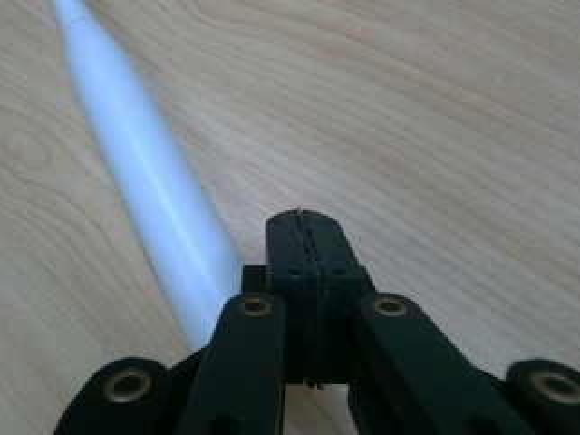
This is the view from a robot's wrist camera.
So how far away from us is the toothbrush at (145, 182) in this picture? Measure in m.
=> 0.129 meters.
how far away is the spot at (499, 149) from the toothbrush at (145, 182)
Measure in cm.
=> 12.6 centimeters.
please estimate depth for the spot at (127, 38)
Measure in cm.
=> 16.7 centimeters.
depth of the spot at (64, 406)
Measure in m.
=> 0.115 meters.
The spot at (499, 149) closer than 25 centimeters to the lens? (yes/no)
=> Yes.
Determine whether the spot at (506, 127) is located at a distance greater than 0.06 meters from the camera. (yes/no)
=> Yes.
